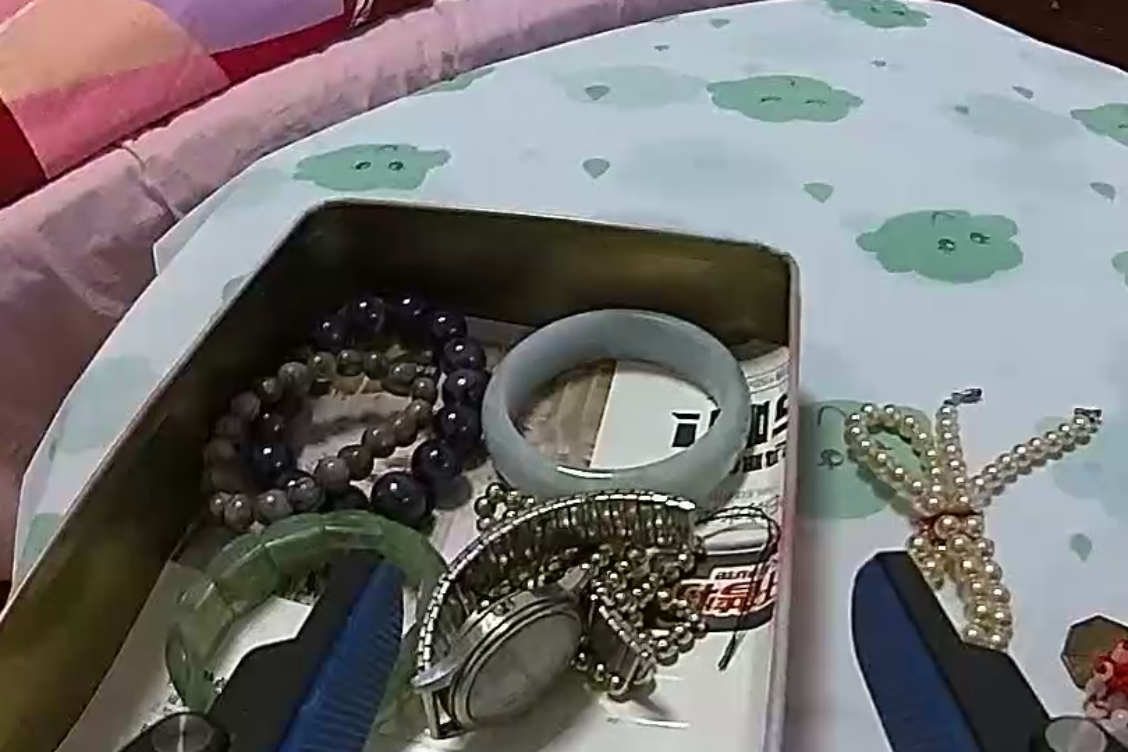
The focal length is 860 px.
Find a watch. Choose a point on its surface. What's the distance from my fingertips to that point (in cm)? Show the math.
Where the fingertips would meet: at (621, 567), depth ~ 13.1 cm
Watch: at (502, 624), depth ~ 16.0 cm
Ahead = object depth - fingertip depth = 16.0 - 13.1 = 2.9 cm
Right of the fingertips ~ -2.3 cm
Down from the fingertips ~ 2.0 cm
Total distance = sqrt(ahead**2 + right**2 + down**2) = sqrt(2.9**2 + (-2.3)**2 + 2.0**2) = 4.2 cm
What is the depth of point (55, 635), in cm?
14.6
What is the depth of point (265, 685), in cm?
8.3
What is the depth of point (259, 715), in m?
0.078
